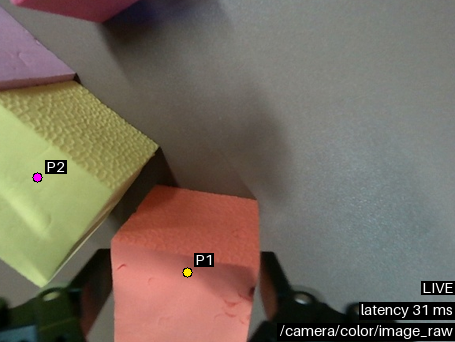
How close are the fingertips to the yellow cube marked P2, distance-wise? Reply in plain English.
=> The yellow cube marked P2 is located 3.5 in from the end effector's fingertips.
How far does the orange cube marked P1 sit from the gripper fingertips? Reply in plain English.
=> Measured from the fingertips, the orange cube marked P1 is 1.8 in away.
